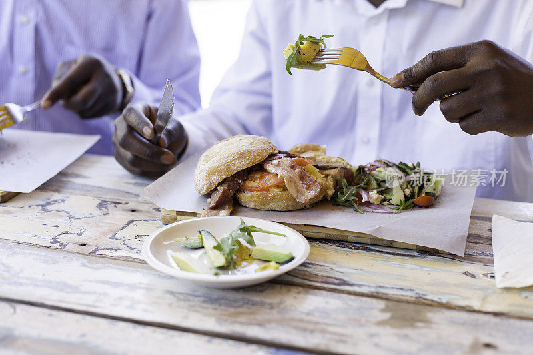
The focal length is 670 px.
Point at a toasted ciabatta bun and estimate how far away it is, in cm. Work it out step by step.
Location: (282, 197)
Edge pixels: (238, 202), (334, 191)
Apparent span = sqrt((334 - 238)^2 + (202 - 191)^2) = 97 px
Actual span ≈ 11.0 cm
Depth = focal length * actual span / apparent span = 670 * 11.0 / 97 = 76.0 cm
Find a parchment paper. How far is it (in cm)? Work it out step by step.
Location: (384, 226)
Edge pixels: (144, 191), (467, 228)
Apparent span = sqrt((467 - 144)^2 + (228 - 191)^2) = 325 px
Actual span ≈ 36.4 cm
Depth = focal length * actual span / apparent span = 670 * 36.4 / 325 = 75.0 cm
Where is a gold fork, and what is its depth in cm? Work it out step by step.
Location: (352, 62)
Edge pixels: (319, 50), (443, 97)
Apparent span = sqrt((443 - 319)^2 + (97 - 50)^2) = 133 px
Actual span ≈ 14.7 cm
Depth = focal length * actual span / apparent span = 670 * 14.7 / 133 = 74.1 cm
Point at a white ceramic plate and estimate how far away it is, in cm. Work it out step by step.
Location: (220, 228)
Edge pixels: (142, 250), (308, 250)
Apparent span = 308 - 142 = 166 px
Actual span ≈ 16.1 cm
Depth = focal length * actual span / apparent span = 670 * 16.1 / 166 = 65.0 cm
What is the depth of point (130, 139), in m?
0.863
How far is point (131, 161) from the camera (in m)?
0.879
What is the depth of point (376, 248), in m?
0.707
